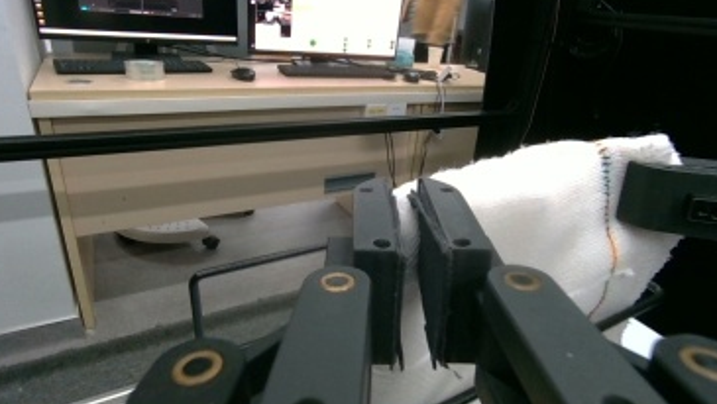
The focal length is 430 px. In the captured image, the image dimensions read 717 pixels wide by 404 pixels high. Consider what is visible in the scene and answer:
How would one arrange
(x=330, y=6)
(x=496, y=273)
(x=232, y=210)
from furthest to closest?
1. (x=330, y=6)
2. (x=232, y=210)
3. (x=496, y=273)

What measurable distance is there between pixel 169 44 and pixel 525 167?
5.245 feet

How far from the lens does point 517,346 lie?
59 millimetres

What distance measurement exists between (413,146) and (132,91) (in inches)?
38.58

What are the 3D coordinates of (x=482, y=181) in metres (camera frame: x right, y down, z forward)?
(0.038, -0.006, 0.133)

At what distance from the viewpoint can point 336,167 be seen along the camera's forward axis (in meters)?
1.546

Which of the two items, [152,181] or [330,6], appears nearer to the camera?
[152,181]

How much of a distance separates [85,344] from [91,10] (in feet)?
3.353

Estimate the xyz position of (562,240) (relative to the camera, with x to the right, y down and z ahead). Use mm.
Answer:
(70, 13, 146)

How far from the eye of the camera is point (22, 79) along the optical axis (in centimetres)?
96.2

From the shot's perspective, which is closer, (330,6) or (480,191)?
(480,191)

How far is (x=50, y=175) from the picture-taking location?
3.583ft

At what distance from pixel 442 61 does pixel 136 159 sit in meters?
1.598

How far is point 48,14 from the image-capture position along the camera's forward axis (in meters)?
1.257

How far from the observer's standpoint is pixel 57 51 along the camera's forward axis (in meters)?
1.360

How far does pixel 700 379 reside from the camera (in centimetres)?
5.3

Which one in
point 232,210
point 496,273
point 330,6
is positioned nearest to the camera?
point 496,273

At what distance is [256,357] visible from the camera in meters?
0.065

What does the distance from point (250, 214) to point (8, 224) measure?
41.65 inches

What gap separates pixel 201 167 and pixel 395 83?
2.460 ft

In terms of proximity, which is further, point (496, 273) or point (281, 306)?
point (281, 306)

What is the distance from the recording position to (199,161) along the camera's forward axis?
1.293 metres

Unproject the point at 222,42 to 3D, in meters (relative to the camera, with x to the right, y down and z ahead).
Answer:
(-0.494, -0.584, 1.535)
